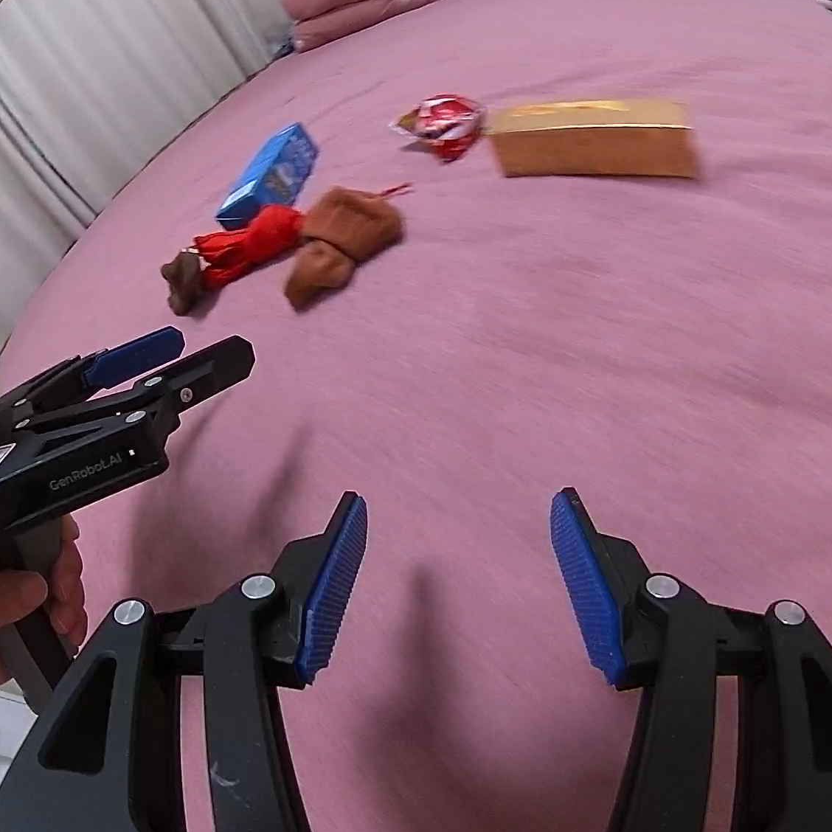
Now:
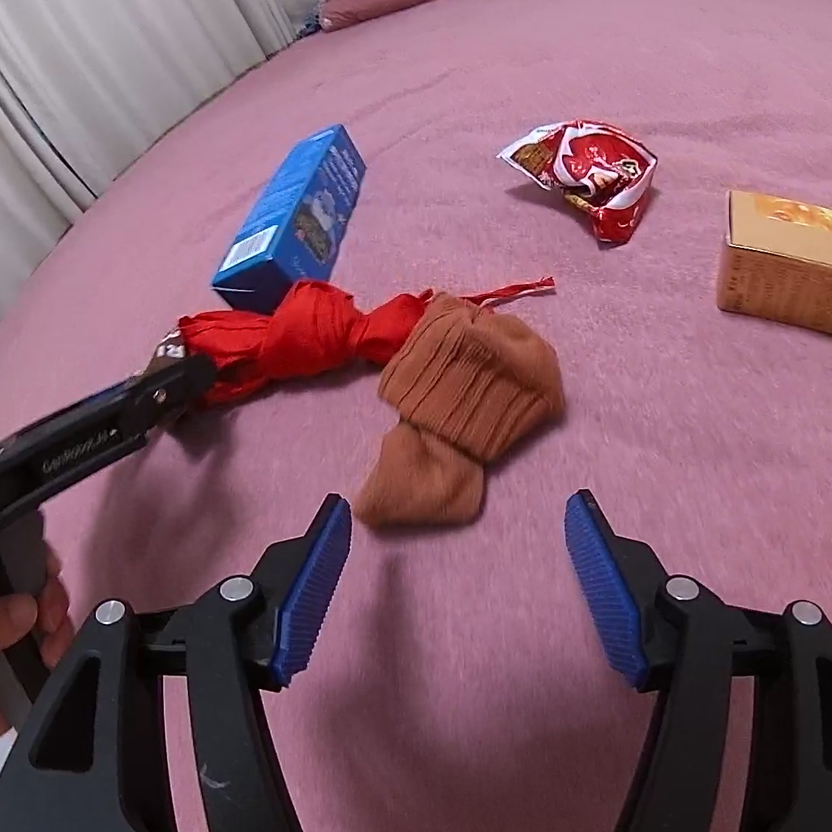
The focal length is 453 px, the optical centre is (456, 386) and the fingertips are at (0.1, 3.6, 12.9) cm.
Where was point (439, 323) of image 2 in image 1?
[330, 194]
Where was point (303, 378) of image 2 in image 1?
[271, 260]
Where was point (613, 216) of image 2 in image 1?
[448, 144]
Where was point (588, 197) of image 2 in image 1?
[435, 136]
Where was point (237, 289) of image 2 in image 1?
[231, 218]
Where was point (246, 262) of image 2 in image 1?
[237, 201]
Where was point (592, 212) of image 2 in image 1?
[435, 144]
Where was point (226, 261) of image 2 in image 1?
[223, 205]
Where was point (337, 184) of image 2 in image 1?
[296, 159]
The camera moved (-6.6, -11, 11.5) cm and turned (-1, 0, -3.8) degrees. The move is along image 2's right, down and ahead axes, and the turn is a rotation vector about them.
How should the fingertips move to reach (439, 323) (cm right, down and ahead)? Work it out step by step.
In image 1: (330, 194)
Lens distortion: too large to triangulate
Estimated depth ≈ 14.1 cm
Right of the camera = (x - centre x) · depth / focal length = (439 - 456) · 14.1 / 453 = -0.5 cm
Down from the camera = (y - centre y) · depth / focal length = (323 - 386) · 14.1 / 453 = -2.0 cm
Offset = (right, down, depth) - fingertips = (-0.5, -2.0, 14.1) - (0.1, 3.6, 12.9) = (-0.6, -5.6, 1.2) cm
Between the fingers? no
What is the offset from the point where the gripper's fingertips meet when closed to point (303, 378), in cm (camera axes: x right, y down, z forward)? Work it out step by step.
In image 1: (271, 260)
Lens distortion: too large to triangulate
Estimated depth ≈ 20.8 cm
Right of the camera ≈ -7.3 cm
Down from the camera ≈ -0.4 cm
Offset = (right, down, depth) - fingertips = (-7.3, -0.4, 20.8) - (0.1, 3.6, 12.9) = (-7.4, -4.0, 7.9) cm
Between the fingers? no
